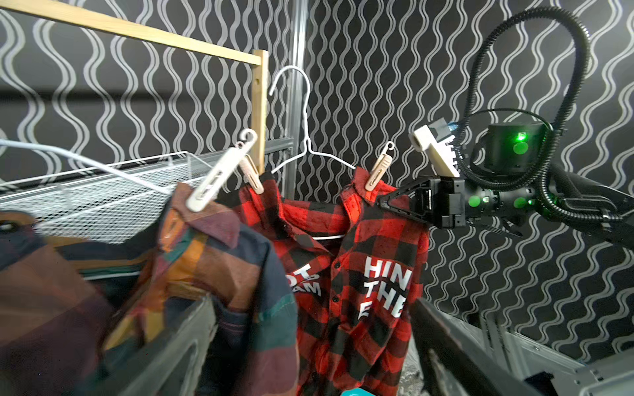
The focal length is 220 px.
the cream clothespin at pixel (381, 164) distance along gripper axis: 0.27 meters
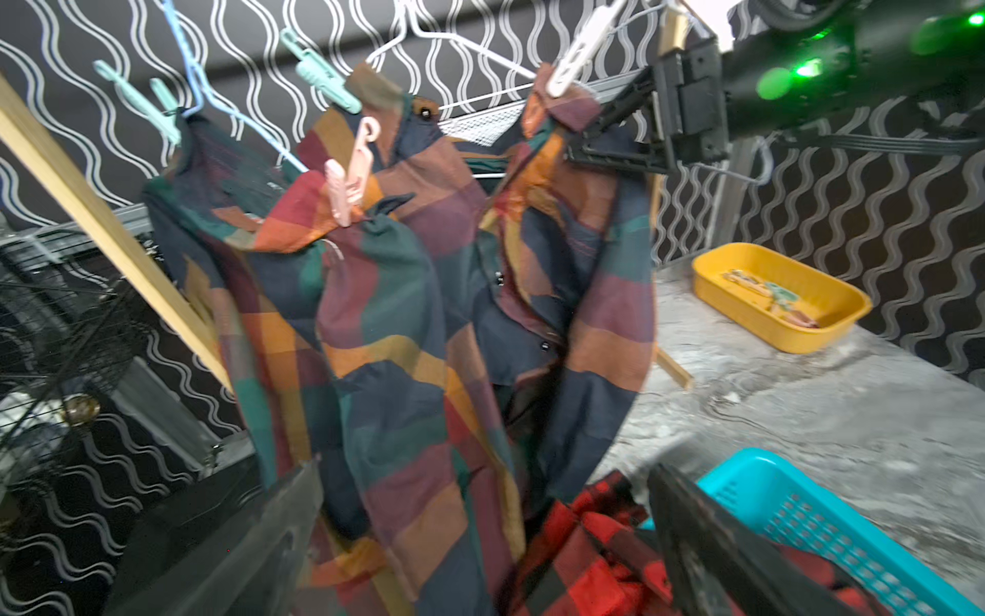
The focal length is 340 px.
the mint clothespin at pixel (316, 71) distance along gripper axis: 0.28 meters
